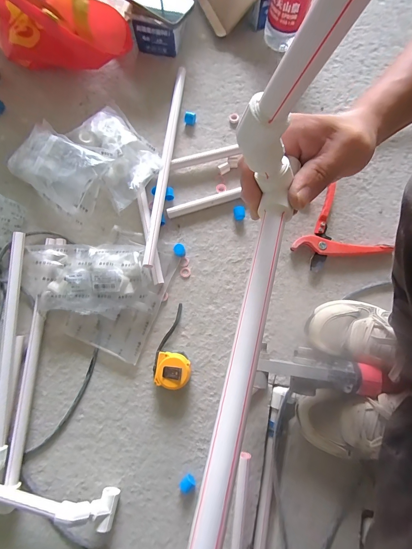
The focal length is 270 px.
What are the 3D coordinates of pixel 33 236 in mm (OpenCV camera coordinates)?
(-362, -79, 569)

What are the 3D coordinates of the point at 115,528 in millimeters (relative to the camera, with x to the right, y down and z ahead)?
(-159, 449, 470)

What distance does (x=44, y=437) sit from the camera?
501mm

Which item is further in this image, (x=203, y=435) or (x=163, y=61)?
(x=163, y=61)

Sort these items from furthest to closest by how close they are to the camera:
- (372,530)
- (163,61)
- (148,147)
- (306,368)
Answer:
1. (163,61)
2. (148,147)
3. (306,368)
4. (372,530)

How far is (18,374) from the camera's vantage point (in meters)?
0.526

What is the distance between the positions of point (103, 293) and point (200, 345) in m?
0.215

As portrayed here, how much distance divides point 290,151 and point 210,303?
0.364m

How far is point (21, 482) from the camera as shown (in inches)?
18.84

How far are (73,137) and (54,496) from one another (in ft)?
2.288

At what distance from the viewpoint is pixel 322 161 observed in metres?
0.215

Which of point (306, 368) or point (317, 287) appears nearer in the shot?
point (306, 368)

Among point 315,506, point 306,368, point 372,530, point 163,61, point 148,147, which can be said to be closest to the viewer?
point 372,530

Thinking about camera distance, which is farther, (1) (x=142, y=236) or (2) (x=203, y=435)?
(1) (x=142, y=236)

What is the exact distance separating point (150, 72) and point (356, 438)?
0.886 metres

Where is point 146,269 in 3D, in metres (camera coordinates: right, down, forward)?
(-0.113, -0.009, 0.510)

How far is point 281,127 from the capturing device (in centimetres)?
17.0

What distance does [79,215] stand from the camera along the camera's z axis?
549 mm

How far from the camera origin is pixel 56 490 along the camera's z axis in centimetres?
48.4

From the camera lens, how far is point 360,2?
11.0 centimetres

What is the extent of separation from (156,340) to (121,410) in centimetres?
14.4

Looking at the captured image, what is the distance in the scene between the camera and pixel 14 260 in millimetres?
546

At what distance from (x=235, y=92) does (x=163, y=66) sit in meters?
0.197
